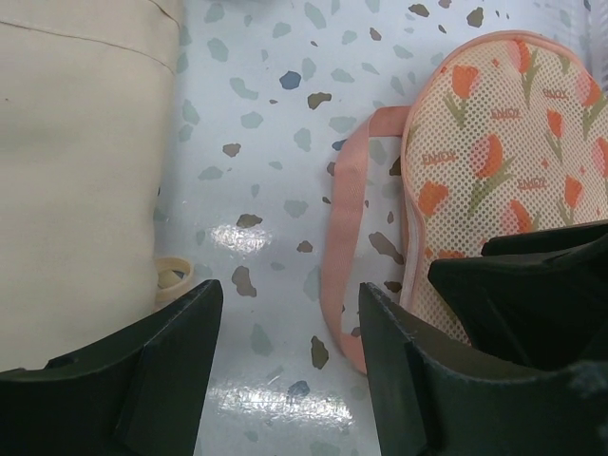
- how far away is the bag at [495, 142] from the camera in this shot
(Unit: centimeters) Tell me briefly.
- Approximately 23.3 cm.
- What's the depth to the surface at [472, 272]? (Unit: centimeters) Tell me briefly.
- Approximately 15.3 cm.
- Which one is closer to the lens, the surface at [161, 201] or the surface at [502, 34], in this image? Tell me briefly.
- I'd say the surface at [161, 201].
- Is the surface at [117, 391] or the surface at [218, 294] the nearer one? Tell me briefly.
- The surface at [117, 391] sits closer.
